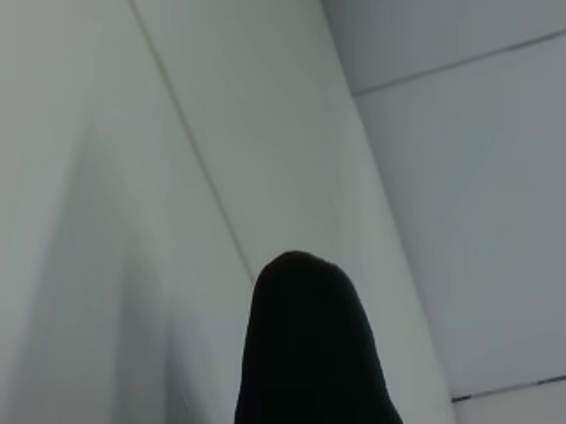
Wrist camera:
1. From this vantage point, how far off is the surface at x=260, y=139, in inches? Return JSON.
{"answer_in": 19.4}
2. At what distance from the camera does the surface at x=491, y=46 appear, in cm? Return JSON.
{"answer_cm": 100.6}
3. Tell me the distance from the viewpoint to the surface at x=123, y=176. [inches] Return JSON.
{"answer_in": 11.2}
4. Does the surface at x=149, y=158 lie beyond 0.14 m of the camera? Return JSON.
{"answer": true}
